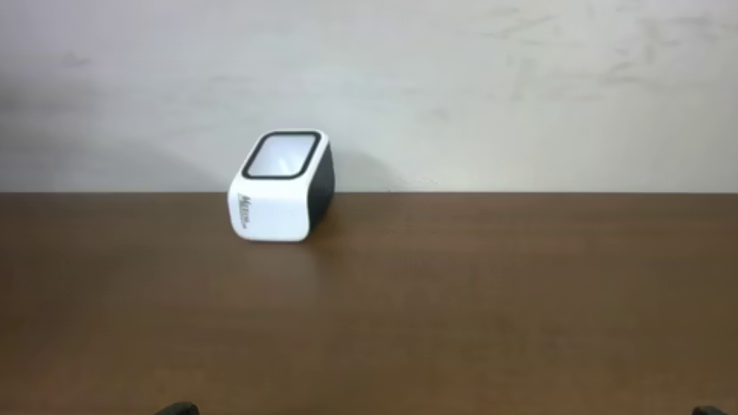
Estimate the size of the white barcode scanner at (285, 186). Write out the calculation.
True size: about 11.7 cm
Edges: (231, 186), (334, 186)
Apparent size = 334 - 231 = 103 px
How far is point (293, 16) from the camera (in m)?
0.553
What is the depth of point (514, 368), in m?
0.349
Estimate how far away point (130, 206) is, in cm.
64.4
